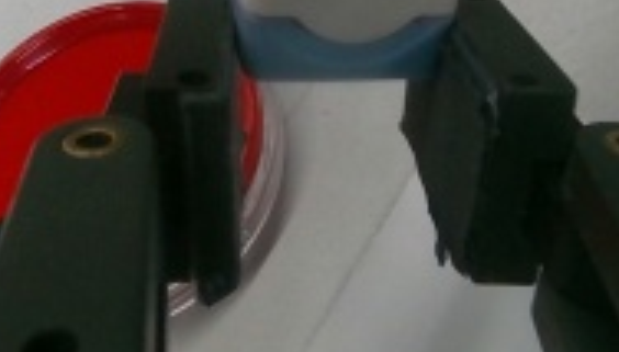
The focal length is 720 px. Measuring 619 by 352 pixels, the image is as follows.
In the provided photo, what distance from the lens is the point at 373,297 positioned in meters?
0.14

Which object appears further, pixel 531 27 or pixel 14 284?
pixel 531 27

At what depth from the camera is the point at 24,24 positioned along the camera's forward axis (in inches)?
7.73

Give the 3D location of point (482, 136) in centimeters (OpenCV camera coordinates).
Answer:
(2.0, -0.5, 8.5)

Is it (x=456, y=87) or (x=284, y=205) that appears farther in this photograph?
(x=284, y=205)

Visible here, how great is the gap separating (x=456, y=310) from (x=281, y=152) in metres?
0.05

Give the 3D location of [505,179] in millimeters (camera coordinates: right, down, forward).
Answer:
(23, 0, 86)

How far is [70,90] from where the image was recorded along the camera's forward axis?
0.17 meters

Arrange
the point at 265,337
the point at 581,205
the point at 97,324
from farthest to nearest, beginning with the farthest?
the point at 265,337 → the point at 581,205 → the point at 97,324

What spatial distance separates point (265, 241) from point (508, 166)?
0.08 meters

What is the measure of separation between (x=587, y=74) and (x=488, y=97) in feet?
0.27

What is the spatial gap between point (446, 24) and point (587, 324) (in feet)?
0.13

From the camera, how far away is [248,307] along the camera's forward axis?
14.8 centimetres

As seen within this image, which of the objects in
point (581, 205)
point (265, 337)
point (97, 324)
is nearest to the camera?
point (97, 324)

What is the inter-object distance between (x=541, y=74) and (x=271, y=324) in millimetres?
81

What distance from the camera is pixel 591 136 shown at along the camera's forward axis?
0.08 meters

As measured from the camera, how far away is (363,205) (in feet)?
0.50

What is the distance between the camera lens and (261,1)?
8.7cm

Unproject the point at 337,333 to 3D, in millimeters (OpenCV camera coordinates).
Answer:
(5, 30, 141)

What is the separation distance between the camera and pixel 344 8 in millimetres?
93

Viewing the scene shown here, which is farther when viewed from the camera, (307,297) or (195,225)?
(307,297)

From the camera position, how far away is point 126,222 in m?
0.06
